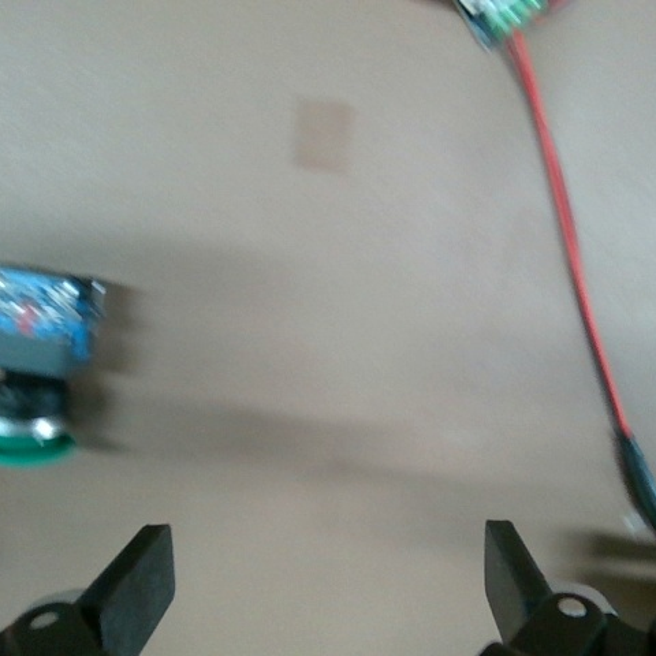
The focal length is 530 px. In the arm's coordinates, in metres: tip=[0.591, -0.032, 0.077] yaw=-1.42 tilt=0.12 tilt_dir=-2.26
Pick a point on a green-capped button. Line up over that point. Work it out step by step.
Green-capped button: pixel (26, 369)
Spot straight below the gripper: (328, 434)
Gap right in the image: about -0.118 m
Gap up in the image: about 0.043 m
Image right, in the arm's axes = (cos(yaw), sin(yaw)) = (cos(-1.42), sin(-1.42)) = (0.150, -0.989)
Image up, in the arm's axes = (-sin(yaw), cos(yaw)) = (0.989, 0.150)
Move = gap right * image right + gap up * image up = -0.118 * (0.150, -0.989) + 0.043 * (0.989, 0.150) = (0.025, 0.123) m
New position = tip + move = (0.591, -0.032) + (0.025, 0.123) = (0.616, 0.091) m
Distance to move = sqrt(0.025^2 + 0.123^2) = 0.126 m
Lined up already (within 0.02 m)? 0.126 >= 0.02, so no
